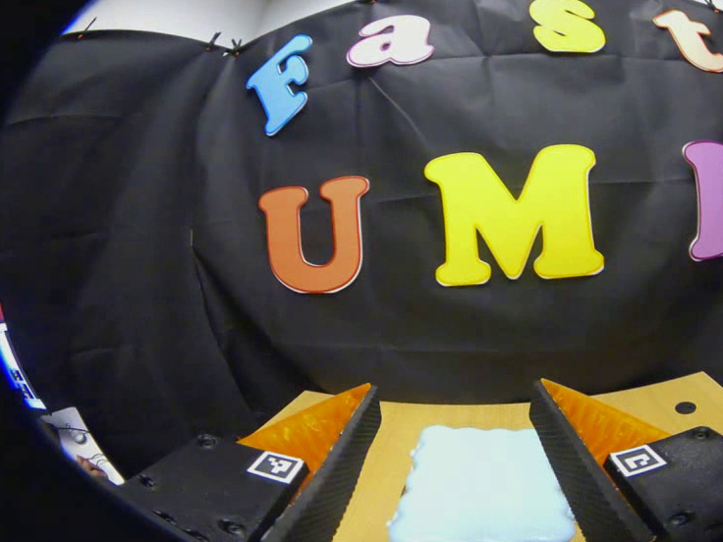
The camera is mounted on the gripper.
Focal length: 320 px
Answer this for the image: the spot at pixel column 412, row 425 closer to the camera than the spot at pixel column 208, row 273?
[1] Yes
[2] No
Answer:
[1]
Can you tell how far the spot at pixel column 620, row 211 is from the camera?
[1] 41.6 centimetres
[2] 20.5 centimetres
[3] 10.1 centimetres
Answer:
[1]
Distance, the spot at pixel column 620, row 211 to the spot at pixel column 403, row 166?
[1] 10.9 centimetres
[2] 22.1 centimetres
[3] 44.7 centimetres
Answer:
[3]
Please tell me the depth of the spot at pixel column 503, row 335 as seen from the camera.
[1] 33.3 centimetres
[2] 56.0 centimetres
[3] 94.3 centimetres
[4] 158.8 centimetres
Answer:
[2]
For this image, determine the depth of the spot at pixel column 403, row 166.
[1] 42.3 centimetres
[2] 60.2 centimetres
Answer:
[2]
Assess if the spot at pixel column 301, row 453 is at a larger distance from the camera than the spot at pixel column 523, row 372.
[1] Yes
[2] No
Answer:
[2]
How far do you reckon the spot at pixel column 503, row 335 is from the spot at pixel column 523, row 372?
[1] 11.3 centimetres
[2] 3.6 centimetres
[3] 6.3 centimetres
[4] 20.1 centimetres
Answer:
[1]
